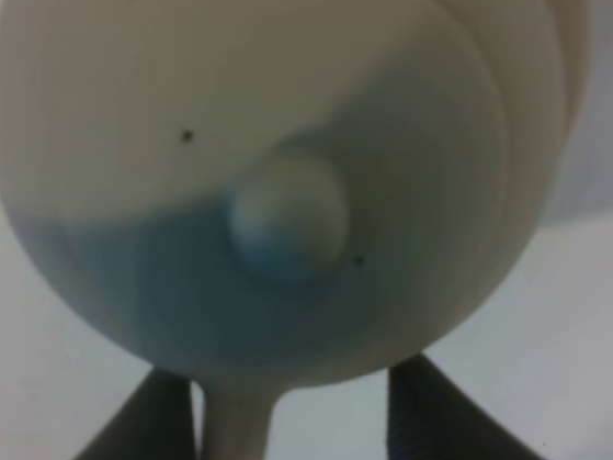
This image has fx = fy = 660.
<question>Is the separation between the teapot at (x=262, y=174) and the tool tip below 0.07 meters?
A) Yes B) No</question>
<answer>A</answer>
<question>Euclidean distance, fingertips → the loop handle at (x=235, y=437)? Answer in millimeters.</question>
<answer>17 millimeters</answer>
